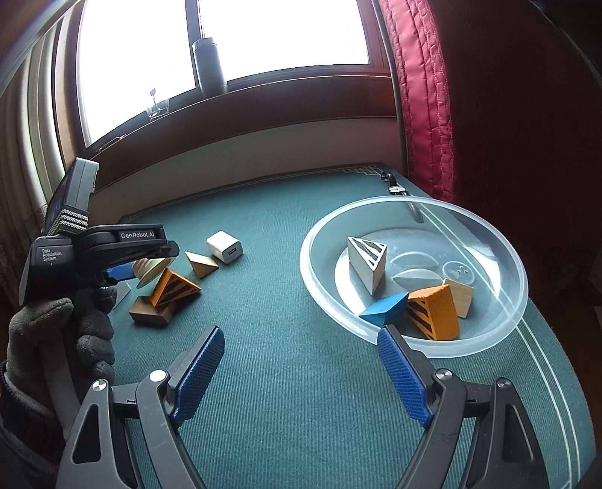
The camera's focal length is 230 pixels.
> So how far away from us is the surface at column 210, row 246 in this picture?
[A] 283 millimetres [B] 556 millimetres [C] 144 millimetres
[A] 283 millimetres
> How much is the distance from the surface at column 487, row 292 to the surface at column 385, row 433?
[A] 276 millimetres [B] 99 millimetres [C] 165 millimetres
[C] 165 millimetres
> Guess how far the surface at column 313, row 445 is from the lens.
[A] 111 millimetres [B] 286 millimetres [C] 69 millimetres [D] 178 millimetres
[A] 111 millimetres
